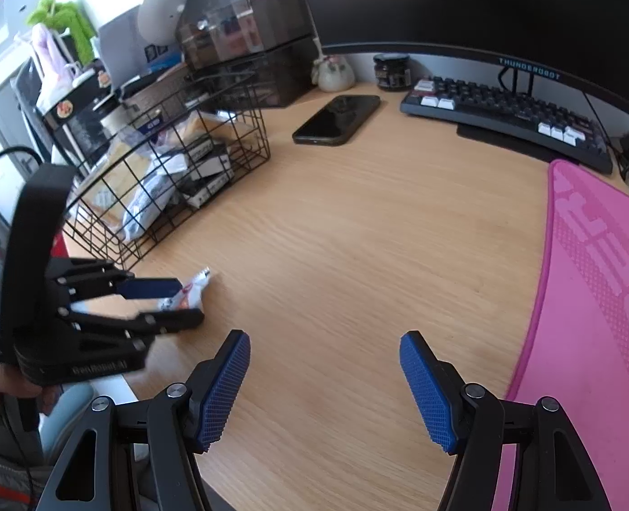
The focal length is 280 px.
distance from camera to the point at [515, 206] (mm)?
The point at [515, 206] sits about 205 millimeters away.
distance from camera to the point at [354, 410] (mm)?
Roughly 146 millimeters.
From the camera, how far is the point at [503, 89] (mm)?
I'd say 299 millimeters.
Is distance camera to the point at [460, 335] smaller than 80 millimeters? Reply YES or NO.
NO
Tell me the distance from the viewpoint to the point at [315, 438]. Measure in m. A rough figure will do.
Around 0.14 meters.
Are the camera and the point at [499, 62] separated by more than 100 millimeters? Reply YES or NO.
YES
